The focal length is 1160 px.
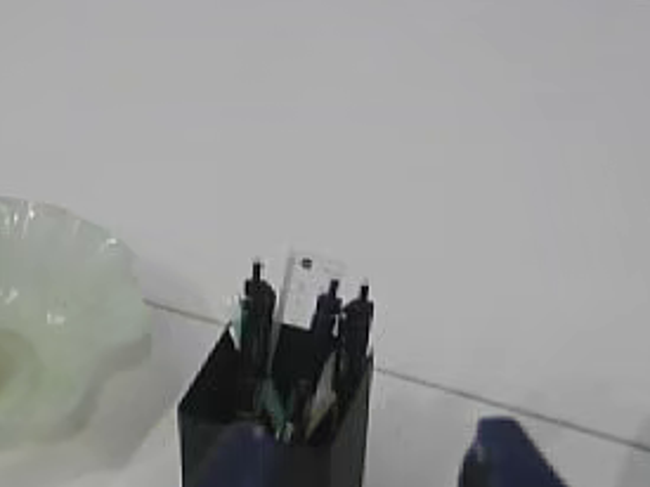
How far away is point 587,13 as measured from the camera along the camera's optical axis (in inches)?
42.37

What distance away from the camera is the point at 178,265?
781 mm

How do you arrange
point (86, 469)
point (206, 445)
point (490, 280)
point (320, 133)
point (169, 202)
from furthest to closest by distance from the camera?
point (320, 133) > point (169, 202) > point (490, 280) > point (86, 469) > point (206, 445)

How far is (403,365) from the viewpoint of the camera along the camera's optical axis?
2.322ft

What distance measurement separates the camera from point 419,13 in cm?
107.6

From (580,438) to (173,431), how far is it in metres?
0.23

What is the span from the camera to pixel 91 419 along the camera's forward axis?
0.67 meters

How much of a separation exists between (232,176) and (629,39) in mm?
411

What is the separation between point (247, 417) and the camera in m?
0.57

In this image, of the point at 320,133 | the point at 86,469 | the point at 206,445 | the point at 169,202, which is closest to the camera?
the point at 206,445

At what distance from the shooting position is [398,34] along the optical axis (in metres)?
1.04

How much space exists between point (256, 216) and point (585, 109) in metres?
0.30

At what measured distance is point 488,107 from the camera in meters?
0.94

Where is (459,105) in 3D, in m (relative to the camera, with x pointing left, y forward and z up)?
(-0.111, 0.945, 0.114)

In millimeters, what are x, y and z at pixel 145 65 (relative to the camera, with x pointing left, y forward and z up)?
(153, 990, 152)

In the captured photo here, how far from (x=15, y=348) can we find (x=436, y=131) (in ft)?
1.23

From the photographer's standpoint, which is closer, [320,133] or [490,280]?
[490,280]

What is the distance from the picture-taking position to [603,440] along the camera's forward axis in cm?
65.9

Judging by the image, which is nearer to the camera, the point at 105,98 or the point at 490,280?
the point at 490,280

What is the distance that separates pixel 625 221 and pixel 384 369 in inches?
9.23

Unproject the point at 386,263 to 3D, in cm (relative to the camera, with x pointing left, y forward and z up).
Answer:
(-4.2, 78.3, -1.4)

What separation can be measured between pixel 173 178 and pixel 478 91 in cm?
27.5
